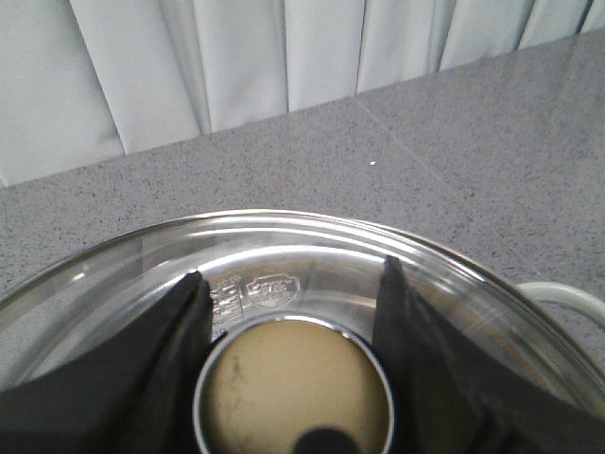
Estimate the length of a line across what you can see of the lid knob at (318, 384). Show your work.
Actual span ≈ 4.0 cm
Edges: (197, 384), (389, 384)
Span in pixels = 389 − 197 = 192 px
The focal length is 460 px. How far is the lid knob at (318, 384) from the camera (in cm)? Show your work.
Distance = focal length × actual span ÷ span in pixels = 460 × 4.0 ÷ 192 = 9.6 cm
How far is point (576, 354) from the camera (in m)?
0.173
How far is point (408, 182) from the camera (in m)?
0.457
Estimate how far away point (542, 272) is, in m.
0.374
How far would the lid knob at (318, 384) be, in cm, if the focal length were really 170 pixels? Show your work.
Distance = focal length × actual span ÷ span in pixels = 170 × 4.0 ÷ 192 = 3.5 cm
